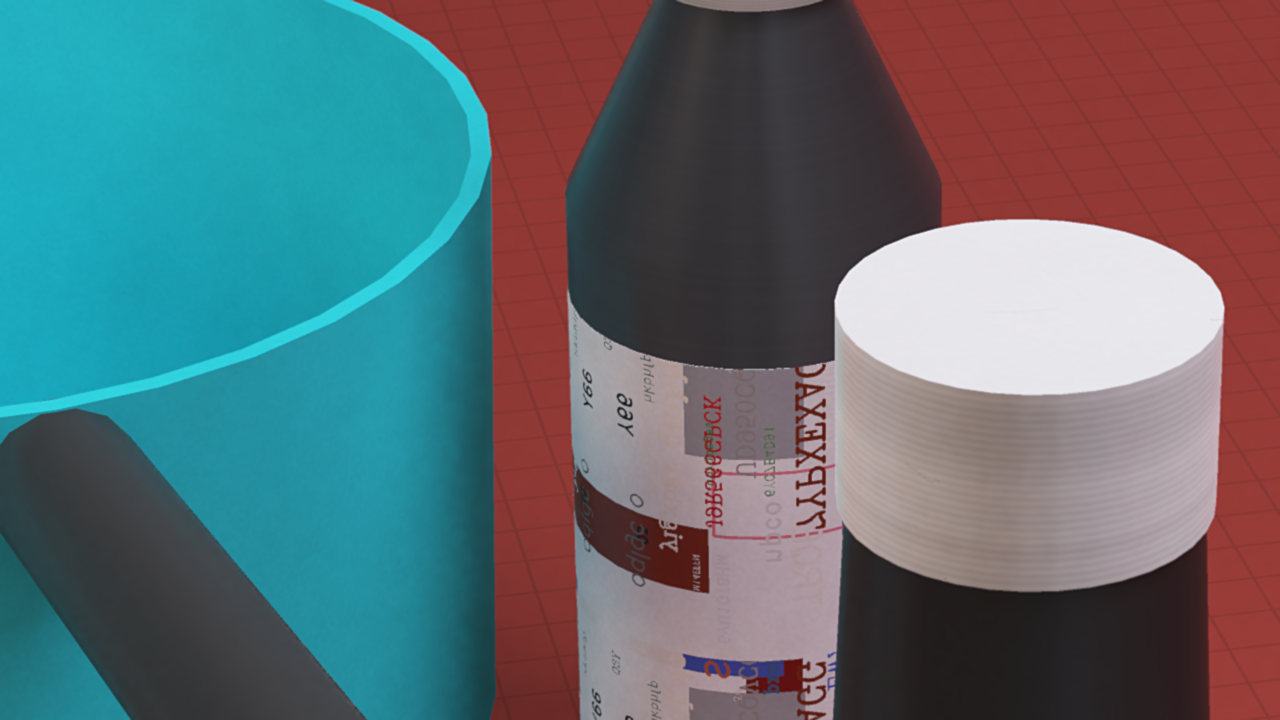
Q1. Camera distance of the spot at pixel (921, 687)?
A1. Somewhere near 37.3 centimeters.

Q2. What distance separates the spot at pixel (708, 125) from the camera?
A2. 65.6 centimeters or so.

Q3. What's the z-distance of the spot at pixel (1255, 480) from the camera?
A3. It's 82.0 centimeters away.

Q4. The spot at pixel (664, 175) vs the spot at pixel (517, 386): is the first one farther from the camera? Yes or no?
A4. no

Q5. Quick check: how far is the spot at pixel (627, 467) from the spot at pixel (599, 90)?
A5. Looks like 30.0 centimeters.

Q6. distance from camera to the spot at pixel (627, 467)?
A6. Approximately 67.9 centimeters.

